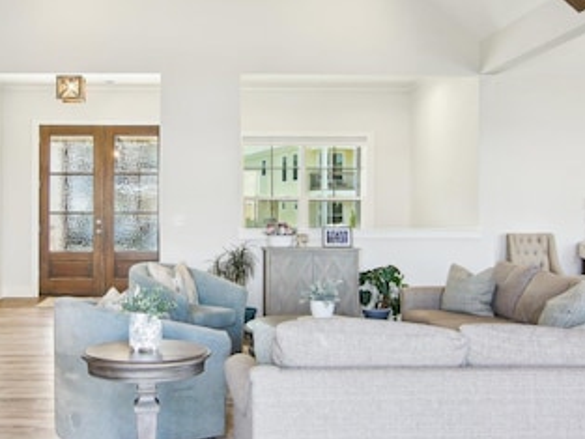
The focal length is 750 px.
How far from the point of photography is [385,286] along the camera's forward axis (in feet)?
24.4

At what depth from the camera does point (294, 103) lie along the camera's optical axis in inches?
379

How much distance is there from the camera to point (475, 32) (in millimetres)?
7579

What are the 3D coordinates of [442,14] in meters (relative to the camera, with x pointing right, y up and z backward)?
(1.48, 2.06, -7.58)

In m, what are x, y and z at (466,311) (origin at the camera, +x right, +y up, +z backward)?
(1.33, -0.70, -6.01)

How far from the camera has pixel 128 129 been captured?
9713mm

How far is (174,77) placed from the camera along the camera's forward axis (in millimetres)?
7275

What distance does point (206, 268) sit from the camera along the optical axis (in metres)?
7.38

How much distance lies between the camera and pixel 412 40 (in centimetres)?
757

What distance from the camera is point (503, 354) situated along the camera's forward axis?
275 centimetres

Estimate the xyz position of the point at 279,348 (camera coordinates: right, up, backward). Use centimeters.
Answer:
(-5, -44, -261)

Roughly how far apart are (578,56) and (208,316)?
4879mm

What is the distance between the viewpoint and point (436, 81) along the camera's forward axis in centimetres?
876

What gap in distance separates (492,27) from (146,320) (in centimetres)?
525

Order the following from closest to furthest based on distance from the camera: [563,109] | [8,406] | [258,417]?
[258,417] → [8,406] → [563,109]

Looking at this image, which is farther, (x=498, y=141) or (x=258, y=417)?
(x=498, y=141)

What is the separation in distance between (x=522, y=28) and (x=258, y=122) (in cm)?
378

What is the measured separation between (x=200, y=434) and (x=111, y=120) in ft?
21.0

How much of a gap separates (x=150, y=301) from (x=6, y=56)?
464 cm

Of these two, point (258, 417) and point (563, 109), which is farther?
point (563, 109)

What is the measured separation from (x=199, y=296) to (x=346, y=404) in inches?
147

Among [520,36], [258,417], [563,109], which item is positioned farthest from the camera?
[563,109]
